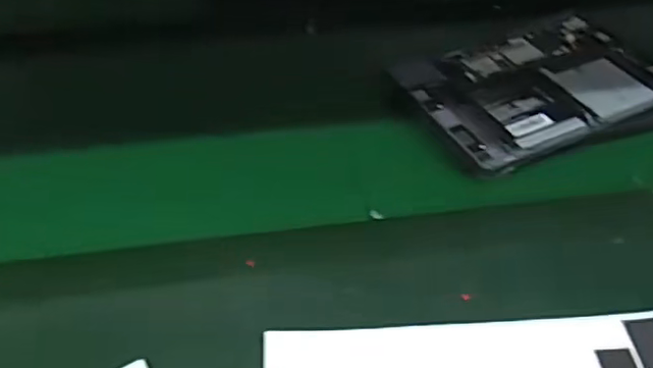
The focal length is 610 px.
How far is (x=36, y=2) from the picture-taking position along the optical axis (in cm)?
105.0

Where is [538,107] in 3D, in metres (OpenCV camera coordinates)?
(0.197, -0.071, 0.575)

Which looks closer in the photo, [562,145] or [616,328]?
[616,328]

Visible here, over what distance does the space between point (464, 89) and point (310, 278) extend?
0.259m

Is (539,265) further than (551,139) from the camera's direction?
No

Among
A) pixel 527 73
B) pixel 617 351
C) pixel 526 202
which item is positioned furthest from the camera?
pixel 527 73

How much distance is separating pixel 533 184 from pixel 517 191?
0.017m

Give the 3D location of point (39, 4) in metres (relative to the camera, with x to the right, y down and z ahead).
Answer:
(-0.502, -0.313, 1.054)

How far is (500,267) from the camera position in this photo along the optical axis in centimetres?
46.2

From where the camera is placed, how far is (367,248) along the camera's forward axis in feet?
1.539

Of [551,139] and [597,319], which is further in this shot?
[551,139]

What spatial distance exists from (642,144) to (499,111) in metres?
0.124

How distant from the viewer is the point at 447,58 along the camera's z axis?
2.093 ft

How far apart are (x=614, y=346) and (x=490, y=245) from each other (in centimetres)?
10.8

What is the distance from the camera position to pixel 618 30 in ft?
3.633

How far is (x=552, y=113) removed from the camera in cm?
57.0

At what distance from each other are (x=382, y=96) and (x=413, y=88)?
0.057 meters

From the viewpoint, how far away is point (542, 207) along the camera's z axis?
510 mm

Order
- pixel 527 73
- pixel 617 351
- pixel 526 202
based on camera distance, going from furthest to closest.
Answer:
pixel 527 73
pixel 526 202
pixel 617 351

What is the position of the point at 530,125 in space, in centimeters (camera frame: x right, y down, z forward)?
(18.4, -5.3, 55.9)

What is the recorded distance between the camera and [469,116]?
0.566m

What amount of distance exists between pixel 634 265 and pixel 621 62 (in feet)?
0.870

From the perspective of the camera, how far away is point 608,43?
0.659 meters
